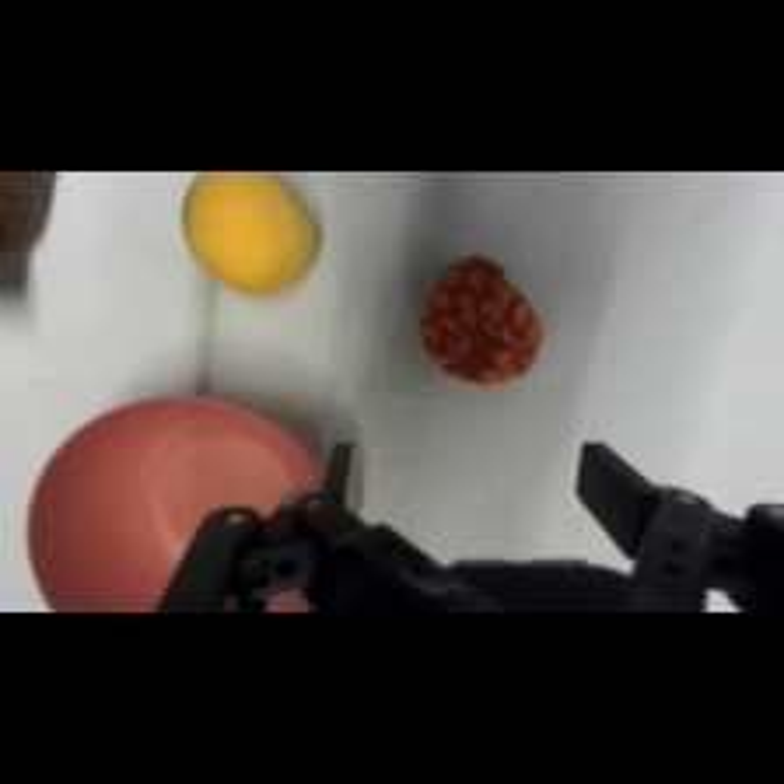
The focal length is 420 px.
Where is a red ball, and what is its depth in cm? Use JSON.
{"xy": [481, 323], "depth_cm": 22.2}
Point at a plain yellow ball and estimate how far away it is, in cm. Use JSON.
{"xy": [250, 229], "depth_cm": 20.3}
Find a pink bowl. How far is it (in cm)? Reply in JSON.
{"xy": [148, 509], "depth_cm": 28.1}
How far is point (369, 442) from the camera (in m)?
0.28
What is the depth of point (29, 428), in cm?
27.7
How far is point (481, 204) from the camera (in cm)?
25.2
